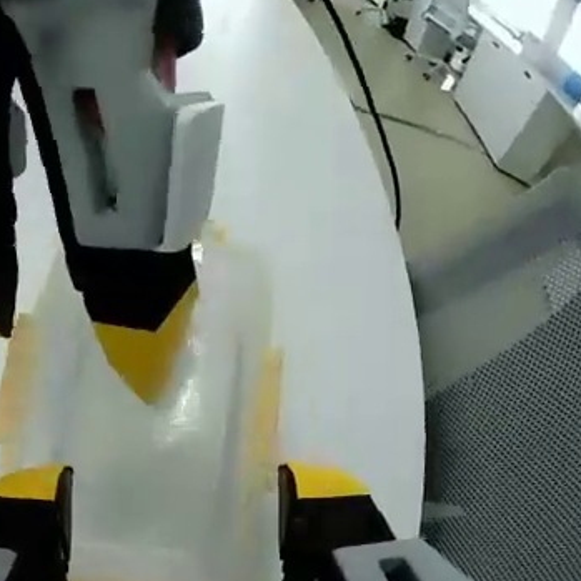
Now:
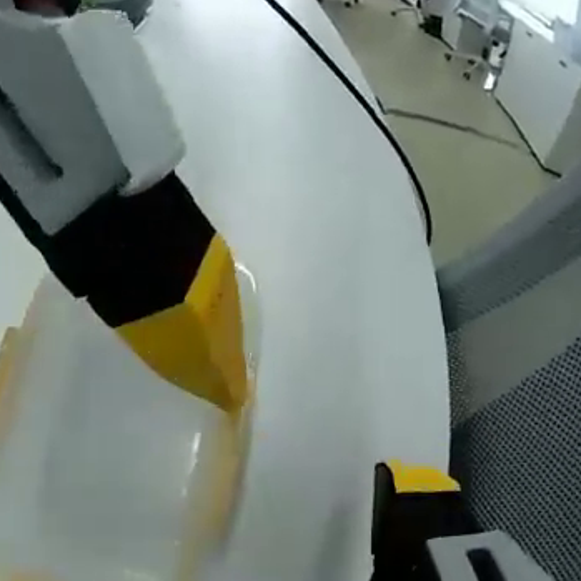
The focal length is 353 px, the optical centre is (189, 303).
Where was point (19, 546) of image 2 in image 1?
hidden
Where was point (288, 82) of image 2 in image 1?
[265, 76]
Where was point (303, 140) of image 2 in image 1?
[281, 135]
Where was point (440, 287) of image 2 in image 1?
[411, 277]
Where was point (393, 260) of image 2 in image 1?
[366, 253]
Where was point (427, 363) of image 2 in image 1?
[398, 347]
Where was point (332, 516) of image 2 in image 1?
hidden
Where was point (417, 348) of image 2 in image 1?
[389, 334]
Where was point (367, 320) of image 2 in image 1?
[344, 307]
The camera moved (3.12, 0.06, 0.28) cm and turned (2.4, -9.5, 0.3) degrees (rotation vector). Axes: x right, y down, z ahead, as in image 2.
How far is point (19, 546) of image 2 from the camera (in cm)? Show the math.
Match in image 1: hidden, so can't triangulate
Depth ≈ 17.0 cm
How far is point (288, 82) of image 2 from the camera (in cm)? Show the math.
Match in image 1: (265, 76)
Lens distortion: too large to triangulate
Depth ≈ 34.7 cm
